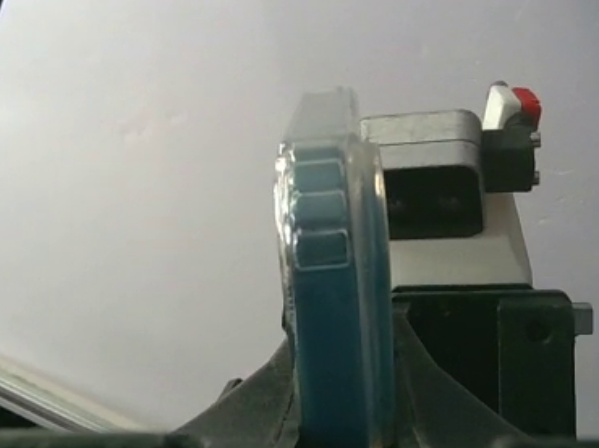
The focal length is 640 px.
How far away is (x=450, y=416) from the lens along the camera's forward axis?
0.275 ft

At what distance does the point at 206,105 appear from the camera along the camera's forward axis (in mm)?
801

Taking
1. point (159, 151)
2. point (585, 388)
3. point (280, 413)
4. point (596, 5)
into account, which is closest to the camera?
point (280, 413)

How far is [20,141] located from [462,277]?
79.4cm

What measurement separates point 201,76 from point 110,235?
0.786ft

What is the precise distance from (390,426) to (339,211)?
31mm

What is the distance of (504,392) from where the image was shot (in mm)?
183

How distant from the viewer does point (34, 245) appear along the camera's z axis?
34.85 inches

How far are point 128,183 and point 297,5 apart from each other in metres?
0.309

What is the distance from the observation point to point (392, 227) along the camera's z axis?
21.8 cm

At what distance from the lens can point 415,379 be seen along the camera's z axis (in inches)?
3.93

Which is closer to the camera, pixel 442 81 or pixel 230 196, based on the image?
pixel 442 81

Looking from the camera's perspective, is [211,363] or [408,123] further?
[211,363]

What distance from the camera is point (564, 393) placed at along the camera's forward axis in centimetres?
17.9

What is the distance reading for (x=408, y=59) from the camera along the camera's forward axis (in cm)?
73.1

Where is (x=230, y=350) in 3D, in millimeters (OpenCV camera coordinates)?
(-88, 164, 831)

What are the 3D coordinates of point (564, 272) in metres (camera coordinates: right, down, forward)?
(0.308, 0.056, 0.711)

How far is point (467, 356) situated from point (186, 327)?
67.7 cm

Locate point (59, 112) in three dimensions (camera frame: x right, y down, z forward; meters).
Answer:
(-0.308, -0.143, 0.852)

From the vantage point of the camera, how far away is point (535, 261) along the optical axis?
2.358 ft

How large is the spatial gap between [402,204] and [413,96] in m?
0.555

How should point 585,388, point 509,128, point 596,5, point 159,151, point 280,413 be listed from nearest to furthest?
1. point 280,413
2. point 509,128
3. point 596,5
4. point 585,388
5. point 159,151
